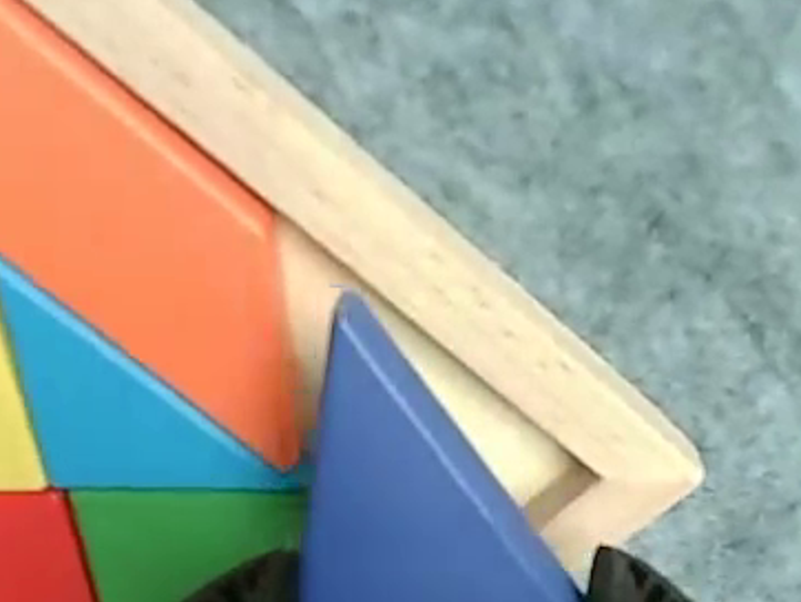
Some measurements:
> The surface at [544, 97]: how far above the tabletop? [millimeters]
0
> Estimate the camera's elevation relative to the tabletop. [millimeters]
115
